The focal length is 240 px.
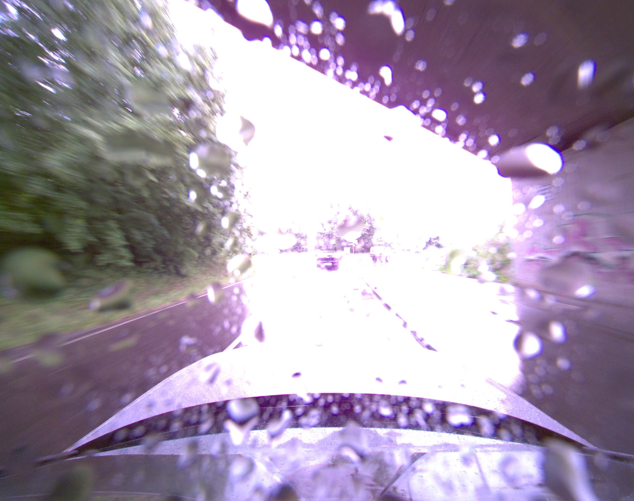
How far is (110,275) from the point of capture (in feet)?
28.3

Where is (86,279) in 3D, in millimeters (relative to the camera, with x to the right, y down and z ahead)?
(-7660, 980, 7739)

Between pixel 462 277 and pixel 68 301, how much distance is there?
14282 millimetres

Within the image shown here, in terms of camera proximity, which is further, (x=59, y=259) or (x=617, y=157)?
(x=59, y=259)

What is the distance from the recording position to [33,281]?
21.9 ft

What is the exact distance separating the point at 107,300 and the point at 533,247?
13.4 m

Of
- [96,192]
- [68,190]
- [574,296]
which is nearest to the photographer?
[574,296]

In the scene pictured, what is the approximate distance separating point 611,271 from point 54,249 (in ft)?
53.4

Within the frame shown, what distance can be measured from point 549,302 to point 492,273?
480 cm

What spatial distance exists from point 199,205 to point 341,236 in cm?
3203

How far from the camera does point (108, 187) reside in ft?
25.5

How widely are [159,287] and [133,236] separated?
2316mm

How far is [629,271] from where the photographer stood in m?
4.97

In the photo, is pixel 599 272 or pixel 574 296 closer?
pixel 599 272

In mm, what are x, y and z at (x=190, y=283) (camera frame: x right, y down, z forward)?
(-6463, 1662, 11725)

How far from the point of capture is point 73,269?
7.87 m

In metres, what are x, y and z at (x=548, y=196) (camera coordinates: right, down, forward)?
(6.39, -1.47, 6.67)

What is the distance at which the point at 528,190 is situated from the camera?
288 inches

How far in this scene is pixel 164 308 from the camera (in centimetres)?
709

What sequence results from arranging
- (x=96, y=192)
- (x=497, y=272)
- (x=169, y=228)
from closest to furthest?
1. (x=96, y=192)
2. (x=497, y=272)
3. (x=169, y=228)

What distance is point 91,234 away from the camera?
713 centimetres

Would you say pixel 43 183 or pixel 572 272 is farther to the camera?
pixel 572 272

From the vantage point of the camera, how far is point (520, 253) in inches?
305
